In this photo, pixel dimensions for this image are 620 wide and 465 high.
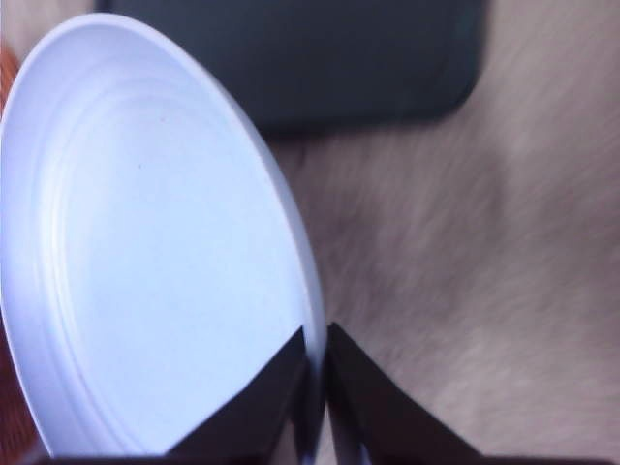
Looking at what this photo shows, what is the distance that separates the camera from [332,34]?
0.23 m

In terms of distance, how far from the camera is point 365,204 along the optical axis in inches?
8.39

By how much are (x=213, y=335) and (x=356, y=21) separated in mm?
168

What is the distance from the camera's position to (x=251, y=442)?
0.224 feet

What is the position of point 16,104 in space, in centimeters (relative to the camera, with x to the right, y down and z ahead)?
(-12.5, -5.3, 18.2)

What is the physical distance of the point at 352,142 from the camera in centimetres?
22.1

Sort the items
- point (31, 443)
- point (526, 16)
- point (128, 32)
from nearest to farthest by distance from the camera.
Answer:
point (128, 32)
point (526, 16)
point (31, 443)

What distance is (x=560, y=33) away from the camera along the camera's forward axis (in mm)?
182

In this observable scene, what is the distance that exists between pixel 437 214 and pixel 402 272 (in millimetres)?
31

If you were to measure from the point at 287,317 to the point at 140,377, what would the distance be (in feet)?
0.34

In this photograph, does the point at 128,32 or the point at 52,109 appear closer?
the point at 128,32

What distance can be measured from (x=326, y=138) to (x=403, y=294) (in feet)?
0.29

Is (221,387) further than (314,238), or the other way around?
(314,238)

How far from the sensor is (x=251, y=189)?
13.1 cm

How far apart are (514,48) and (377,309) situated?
12.9 centimetres

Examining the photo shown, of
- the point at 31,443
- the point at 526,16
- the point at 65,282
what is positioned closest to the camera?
the point at 526,16

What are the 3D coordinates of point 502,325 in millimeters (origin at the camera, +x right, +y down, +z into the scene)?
(75, 38, 179)

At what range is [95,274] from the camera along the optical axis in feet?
0.68

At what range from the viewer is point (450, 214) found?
19.4 cm

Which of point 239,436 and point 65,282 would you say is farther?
point 65,282

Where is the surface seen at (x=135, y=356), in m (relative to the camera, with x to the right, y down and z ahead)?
(-0.081, 0.055, 0.195)

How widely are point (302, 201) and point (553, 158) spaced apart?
116 mm

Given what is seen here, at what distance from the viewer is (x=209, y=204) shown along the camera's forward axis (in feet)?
0.48
